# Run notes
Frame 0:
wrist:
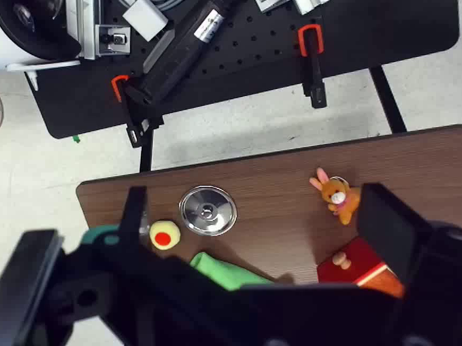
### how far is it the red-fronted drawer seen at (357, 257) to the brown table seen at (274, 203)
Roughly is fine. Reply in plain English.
The distance is about 146 mm.

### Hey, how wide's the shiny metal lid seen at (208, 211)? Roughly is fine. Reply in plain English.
Somewhere near 97 mm.

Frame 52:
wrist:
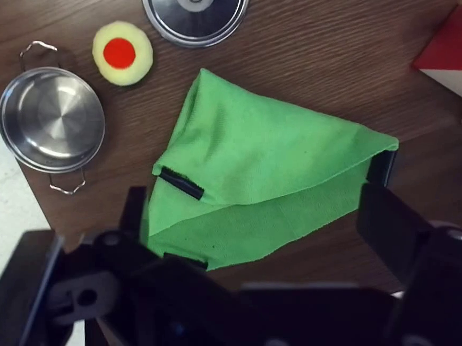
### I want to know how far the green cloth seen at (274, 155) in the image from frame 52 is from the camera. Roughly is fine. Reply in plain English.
I'd say 359 mm.

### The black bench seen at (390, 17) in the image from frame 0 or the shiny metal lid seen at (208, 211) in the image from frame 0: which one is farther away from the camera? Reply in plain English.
Farther: the shiny metal lid

